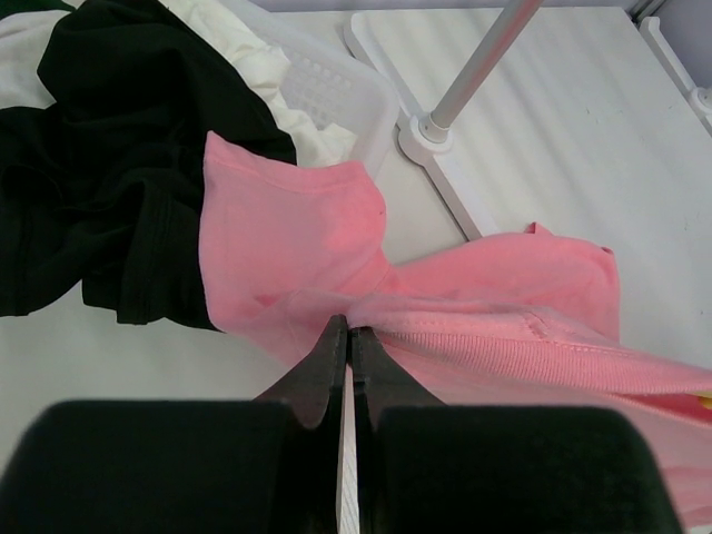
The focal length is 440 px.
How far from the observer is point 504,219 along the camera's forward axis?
49.8 centimetres

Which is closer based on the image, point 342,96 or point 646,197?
point 342,96

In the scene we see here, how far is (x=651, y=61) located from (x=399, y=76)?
0.50 m

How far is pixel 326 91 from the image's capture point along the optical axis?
0.40 meters

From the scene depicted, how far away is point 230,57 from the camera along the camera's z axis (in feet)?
1.09

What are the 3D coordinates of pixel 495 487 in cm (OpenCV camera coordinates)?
(0.9, 1.5, 3.0)

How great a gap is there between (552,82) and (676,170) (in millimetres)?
223

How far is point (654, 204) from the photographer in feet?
1.92

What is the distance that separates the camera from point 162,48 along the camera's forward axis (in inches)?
9.85

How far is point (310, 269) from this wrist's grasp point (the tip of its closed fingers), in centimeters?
12.5

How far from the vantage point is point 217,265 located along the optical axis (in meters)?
0.23

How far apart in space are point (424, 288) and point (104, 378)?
278mm

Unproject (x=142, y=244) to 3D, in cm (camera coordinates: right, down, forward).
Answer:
(-10.5, -1.3, 21.1)

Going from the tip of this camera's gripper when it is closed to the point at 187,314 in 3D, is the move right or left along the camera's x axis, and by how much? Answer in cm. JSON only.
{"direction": "left", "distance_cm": 9.1}

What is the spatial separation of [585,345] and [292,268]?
0.16m

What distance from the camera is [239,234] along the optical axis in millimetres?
244

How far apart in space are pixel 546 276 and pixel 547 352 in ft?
1.02

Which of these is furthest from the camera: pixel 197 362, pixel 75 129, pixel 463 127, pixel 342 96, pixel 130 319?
pixel 463 127

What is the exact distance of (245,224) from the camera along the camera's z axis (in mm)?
250

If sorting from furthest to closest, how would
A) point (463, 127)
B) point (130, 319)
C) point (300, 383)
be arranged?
1. point (463, 127)
2. point (130, 319)
3. point (300, 383)

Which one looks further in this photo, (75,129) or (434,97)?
(434,97)

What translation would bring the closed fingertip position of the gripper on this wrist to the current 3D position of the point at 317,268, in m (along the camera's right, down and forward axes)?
(-0.023, -0.021, 0.124)

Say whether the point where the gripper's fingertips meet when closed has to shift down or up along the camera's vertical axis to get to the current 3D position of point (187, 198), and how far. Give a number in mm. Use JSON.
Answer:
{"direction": "up", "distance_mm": 62}

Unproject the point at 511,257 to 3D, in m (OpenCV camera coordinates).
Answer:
(0.154, -0.014, 0.434)

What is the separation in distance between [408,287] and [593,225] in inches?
11.38

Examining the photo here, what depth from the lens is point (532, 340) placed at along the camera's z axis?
0.486 ft

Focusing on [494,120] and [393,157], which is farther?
[494,120]
